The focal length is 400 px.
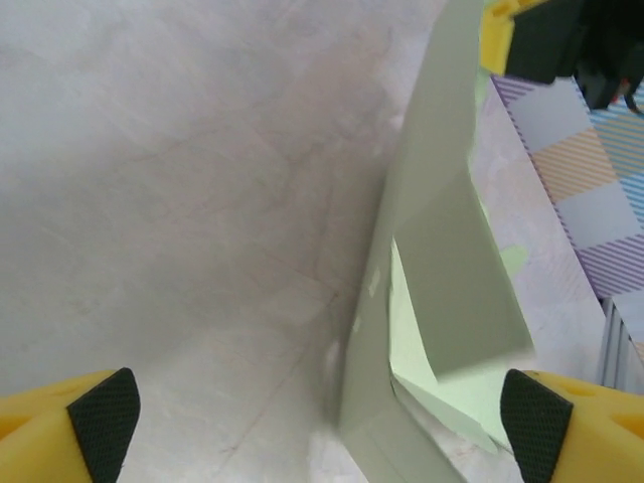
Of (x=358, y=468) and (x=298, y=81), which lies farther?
(x=298, y=81)

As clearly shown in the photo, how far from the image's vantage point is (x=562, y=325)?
45.4 cm

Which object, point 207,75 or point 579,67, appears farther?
point 579,67

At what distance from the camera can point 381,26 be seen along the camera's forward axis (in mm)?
376

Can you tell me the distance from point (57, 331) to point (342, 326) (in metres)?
0.14

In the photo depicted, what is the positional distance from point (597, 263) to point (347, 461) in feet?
2.03

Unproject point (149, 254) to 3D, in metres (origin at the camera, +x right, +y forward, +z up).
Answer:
(-0.069, 0.163, -0.005)

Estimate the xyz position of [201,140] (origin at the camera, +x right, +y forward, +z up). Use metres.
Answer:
(-0.057, 0.197, 0.051)

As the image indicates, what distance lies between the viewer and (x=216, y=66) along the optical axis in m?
0.22

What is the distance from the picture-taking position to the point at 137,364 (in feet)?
0.48

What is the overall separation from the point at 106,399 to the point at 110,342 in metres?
0.07

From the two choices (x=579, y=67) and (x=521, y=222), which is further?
(x=521, y=222)

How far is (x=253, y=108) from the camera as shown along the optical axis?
0.23 m

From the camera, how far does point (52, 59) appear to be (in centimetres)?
16.0

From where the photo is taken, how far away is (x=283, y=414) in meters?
0.18

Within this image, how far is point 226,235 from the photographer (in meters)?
0.19
